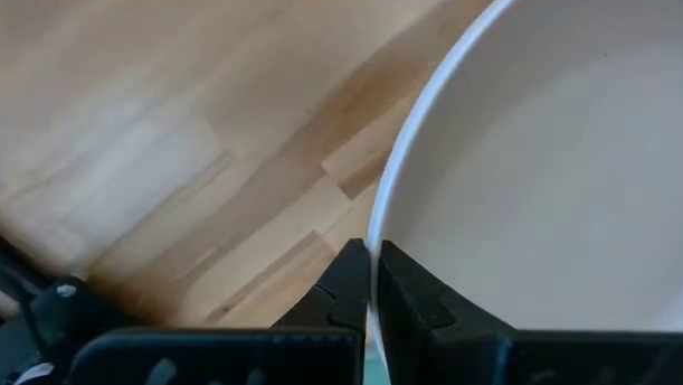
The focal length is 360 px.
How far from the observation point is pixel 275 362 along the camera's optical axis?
0.118 feet

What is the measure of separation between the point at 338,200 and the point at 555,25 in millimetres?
224

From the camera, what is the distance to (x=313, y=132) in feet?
0.964

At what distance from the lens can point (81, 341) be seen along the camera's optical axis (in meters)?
0.272

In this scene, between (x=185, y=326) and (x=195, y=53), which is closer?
(x=195, y=53)

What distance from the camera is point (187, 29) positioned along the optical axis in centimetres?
25.4

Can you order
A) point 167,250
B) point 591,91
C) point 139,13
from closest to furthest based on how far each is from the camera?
1. point 591,91
2. point 139,13
3. point 167,250

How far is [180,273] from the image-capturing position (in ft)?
1.000

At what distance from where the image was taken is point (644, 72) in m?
0.125

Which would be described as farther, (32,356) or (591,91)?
(32,356)

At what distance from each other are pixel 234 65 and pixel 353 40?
93mm

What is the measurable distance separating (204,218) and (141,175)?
57 millimetres

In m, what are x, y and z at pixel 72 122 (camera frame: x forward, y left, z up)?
(0.256, 0.192, 0.050)

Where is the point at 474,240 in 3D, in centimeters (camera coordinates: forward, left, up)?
(13.2, -4.8, -1.7)

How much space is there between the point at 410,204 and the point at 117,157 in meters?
0.245

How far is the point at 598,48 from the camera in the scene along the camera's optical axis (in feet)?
0.388

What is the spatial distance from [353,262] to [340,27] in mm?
234

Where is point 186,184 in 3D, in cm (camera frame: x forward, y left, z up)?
(28.5, 12.2, 0.7)

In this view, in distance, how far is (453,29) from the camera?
0.961ft

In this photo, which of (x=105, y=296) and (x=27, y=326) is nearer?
(x=27, y=326)

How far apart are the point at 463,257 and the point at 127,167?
0.253 metres

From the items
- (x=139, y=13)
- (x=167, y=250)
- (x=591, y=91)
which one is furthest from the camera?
(x=167, y=250)

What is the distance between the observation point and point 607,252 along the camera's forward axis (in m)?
0.145
